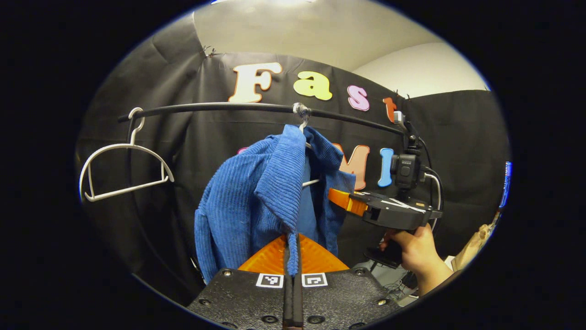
Q1. How far off is the rail at (206, 107) from whoever took this picture?
A) 49 millimetres
B) 212 millimetres
C) 24 millimetres
D) 102 millimetres
A1. B

Q2. Camera distance of the surface at (288, 244)?
A) 251 millimetres
B) 166 millimetres
C) 110 millimetres
A2. C

Q3. Q: distance between the surface at (263, 195) and the rail at (206, 107)?
A) 366 millimetres
B) 221 millimetres
A3. B

Q4. is the surface at (234, 150) further away than 300 millimetres from cam
A) No
B) Yes
A4. B

Q5. Quick sanity check: the surface at (336, 131) more than 2000 millimetres out from the camera?
A) No
B) Yes
A5. A

Q6. Which of these two is further from the camera: the surface at (245, 213), the surface at (272, 82)?
A) the surface at (245, 213)
B) the surface at (272, 82)
A6. B

Q7. Between the surface at (263, 195) and the surface at (236, 110), which is further from where the shot was taken?
A) the surface at (263, 195)
B) the surface at (236, 110)
A7. B

